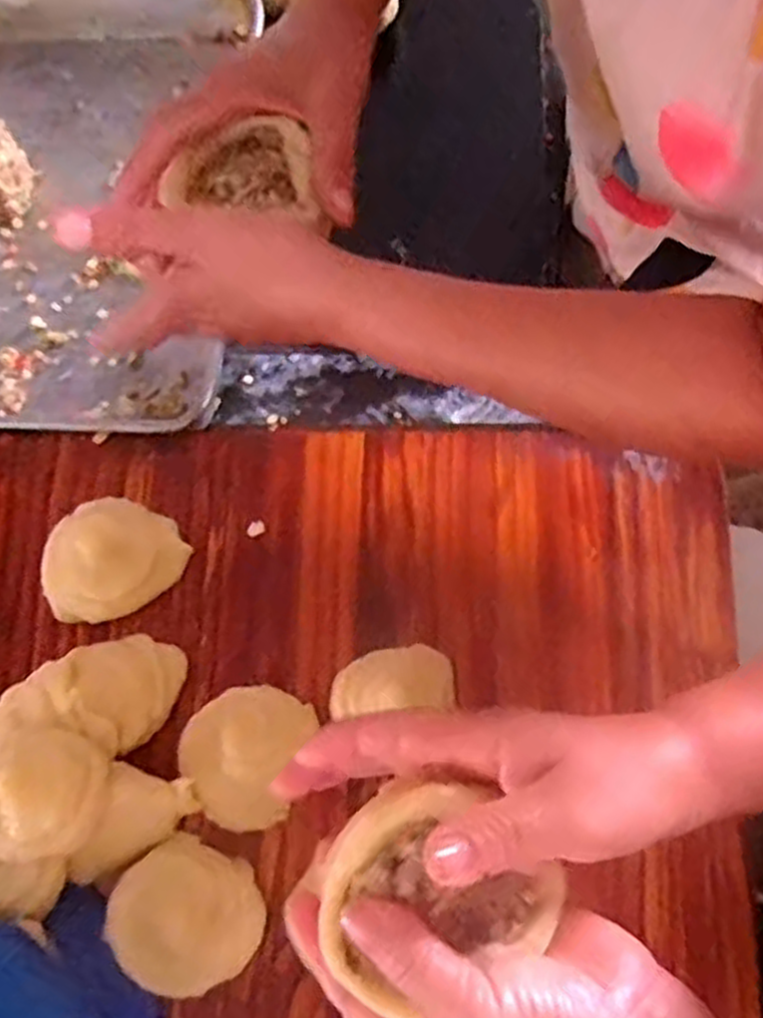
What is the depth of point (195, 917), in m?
0.47
